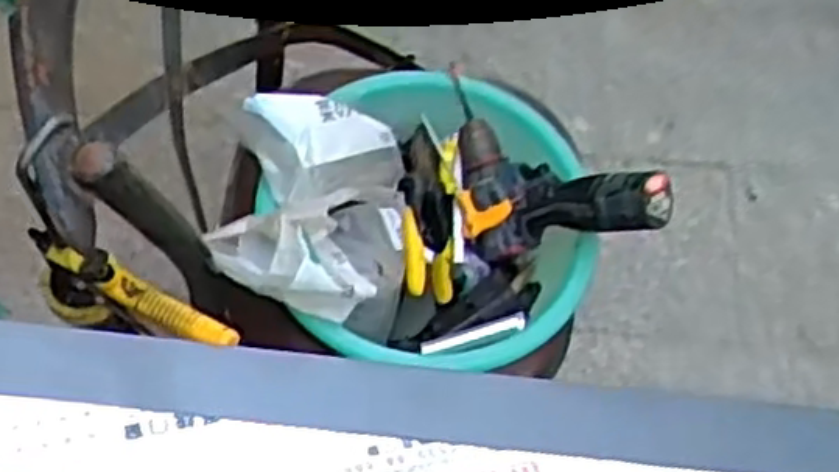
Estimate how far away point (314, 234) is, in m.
0.946
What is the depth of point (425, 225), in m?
1.080
